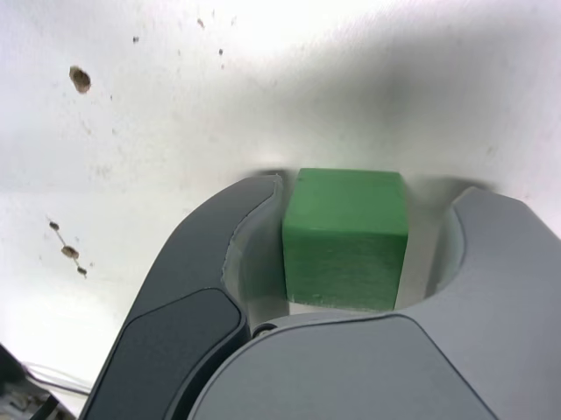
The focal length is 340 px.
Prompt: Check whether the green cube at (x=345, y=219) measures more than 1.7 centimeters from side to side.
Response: yes

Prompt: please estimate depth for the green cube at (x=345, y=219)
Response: roughly 11.3 centimeters

